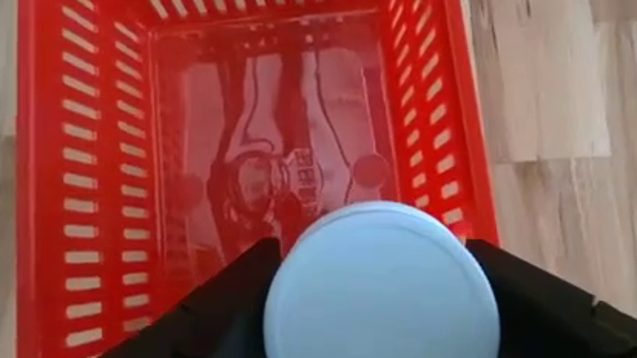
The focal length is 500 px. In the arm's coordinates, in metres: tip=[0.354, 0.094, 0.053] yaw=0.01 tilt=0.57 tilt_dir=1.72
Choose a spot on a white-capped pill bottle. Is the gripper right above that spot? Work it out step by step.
White-capped pill bottle: pixel (381, 321)
Where the gripper would land: (381, 256)
Gap right in the image ≈ -0.001 m
Gap up in the image ≈ -0.011 m
Image right, in the arm's axes = (cos(yaw), sin(yaw)) = (cos(0.01), sin(0.01)) = (1.000, 0.010)
Image up, in the arm's axes = (-sin(yaw), cos(yaw)) = (-0.010, 1.000)
Move = gap right × image right + gap up × image up = -0.001 × (1.000, 0.010) + (-0.011) × (-0.010, 1.000) = (-0.001, -0.011) m
New position = tip + move = (0.354, 0.094) + (-0.001, -0.011) = (0.353, 0.083) m
Length of the move = √((-0.001)² + (-0.011)²) = 0.011 m
Lined up (within 0.02 m)? 0.011 < 0.02, so yes
